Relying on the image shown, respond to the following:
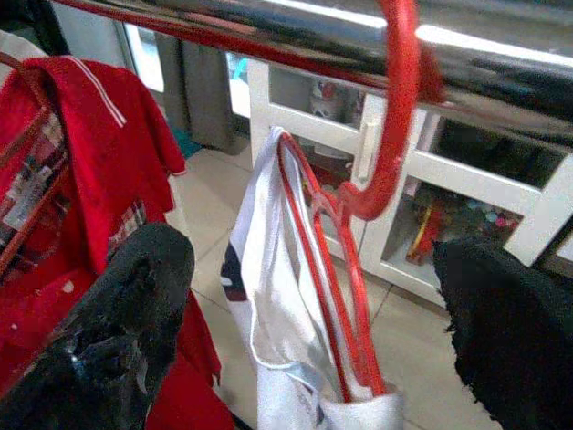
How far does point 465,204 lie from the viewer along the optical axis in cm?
84.9

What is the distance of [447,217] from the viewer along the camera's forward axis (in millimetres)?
915

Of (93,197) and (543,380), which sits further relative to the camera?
(93,197)

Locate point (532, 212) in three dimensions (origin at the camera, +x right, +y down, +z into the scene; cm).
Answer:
(47.1, -0.5, 70.4)

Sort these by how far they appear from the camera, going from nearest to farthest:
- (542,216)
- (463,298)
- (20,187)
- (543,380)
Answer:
(543,380)
(463,298)
(20,187)
(542,216)

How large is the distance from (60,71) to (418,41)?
0.319 meters

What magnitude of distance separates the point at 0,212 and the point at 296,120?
2.222 feet

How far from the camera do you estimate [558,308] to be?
0.064m

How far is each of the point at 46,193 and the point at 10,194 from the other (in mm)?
31

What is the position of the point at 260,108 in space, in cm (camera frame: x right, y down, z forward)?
(-6.4, -26.2, 90.5)

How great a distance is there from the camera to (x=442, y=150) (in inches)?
30.65

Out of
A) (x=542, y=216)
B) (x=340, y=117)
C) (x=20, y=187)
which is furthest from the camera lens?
(x=340, y=117)

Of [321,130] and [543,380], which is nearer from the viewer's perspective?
[543,380]

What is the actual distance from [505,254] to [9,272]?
1.139ft

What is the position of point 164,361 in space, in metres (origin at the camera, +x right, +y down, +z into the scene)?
(-0.026, 0.031, 0.078)

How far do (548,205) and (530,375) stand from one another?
2.480 ft

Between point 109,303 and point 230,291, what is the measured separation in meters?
0.374

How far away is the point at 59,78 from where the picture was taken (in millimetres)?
299

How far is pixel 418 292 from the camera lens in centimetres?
102.2

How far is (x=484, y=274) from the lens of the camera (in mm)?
81

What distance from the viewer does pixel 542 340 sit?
2.56 inches

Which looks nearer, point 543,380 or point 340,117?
point 543,380

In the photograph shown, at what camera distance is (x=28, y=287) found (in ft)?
1.013
